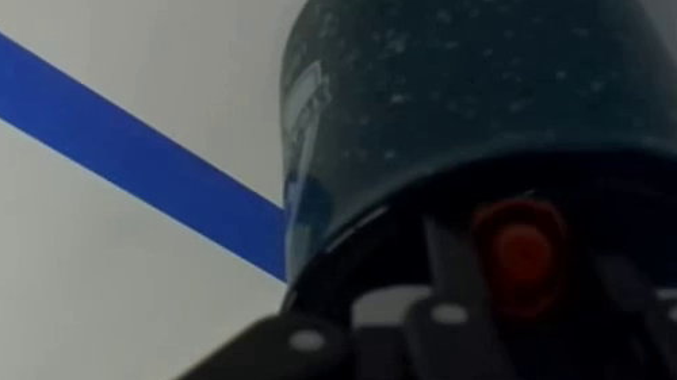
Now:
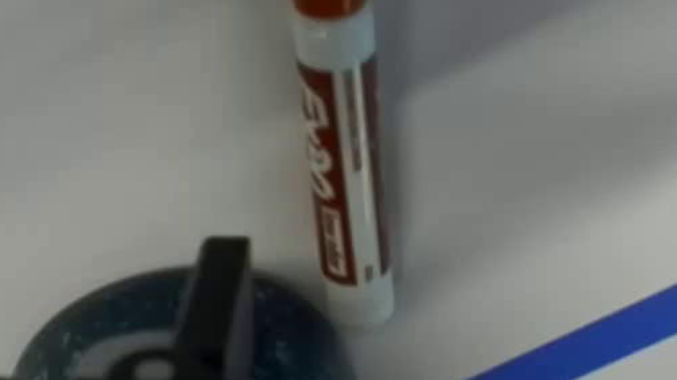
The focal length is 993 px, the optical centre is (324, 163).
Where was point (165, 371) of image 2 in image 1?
on the gripper
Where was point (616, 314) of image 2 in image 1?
out of view
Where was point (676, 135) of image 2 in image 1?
out of view
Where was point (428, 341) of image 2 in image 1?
out of view
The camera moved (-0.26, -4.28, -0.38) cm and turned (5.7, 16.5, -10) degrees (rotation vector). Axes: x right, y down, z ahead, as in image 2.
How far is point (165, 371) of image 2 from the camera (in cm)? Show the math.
Match in image 1: it moves with the camera, so can't triangulate
Depth by eye: about 11.5 cm
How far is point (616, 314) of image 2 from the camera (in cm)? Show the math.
Match in image 1: out of view, so can't triangulate
Depth by eye: about 31.2 cm
